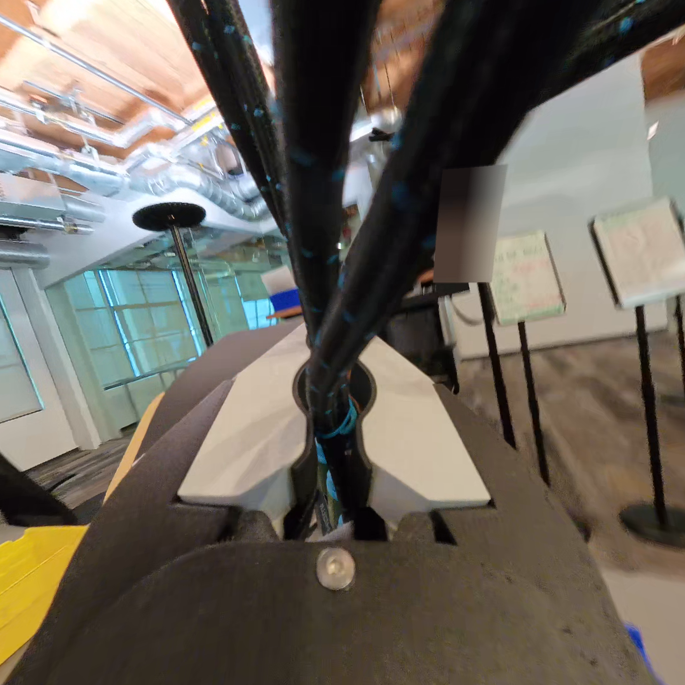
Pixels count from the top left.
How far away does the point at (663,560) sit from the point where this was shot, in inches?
~43.5 in.
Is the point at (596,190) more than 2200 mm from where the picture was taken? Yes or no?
Yes.
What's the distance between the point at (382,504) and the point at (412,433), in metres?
~0.018 m.
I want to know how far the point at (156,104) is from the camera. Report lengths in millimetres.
~2450 mm.
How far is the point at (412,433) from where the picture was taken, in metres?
~0.078 m.
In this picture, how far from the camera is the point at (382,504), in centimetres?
~7.1 cm.
